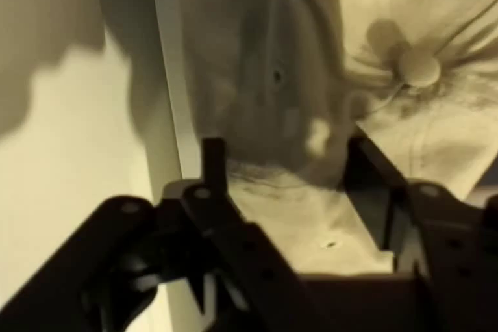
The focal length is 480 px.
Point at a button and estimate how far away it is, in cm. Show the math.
Position in the image: (419, 66)
Opposite edges: (419, 49), (419, 87)
Apparent size = 87 - 49 = 38 px
Physical size: about 1.3 cm
Distance from the camera = focal length * physical size / apparent size = 480 * 1.3 / 38 = 16.4 cm
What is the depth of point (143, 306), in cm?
11.9
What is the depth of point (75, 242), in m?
0.105
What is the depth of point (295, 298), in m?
0.079
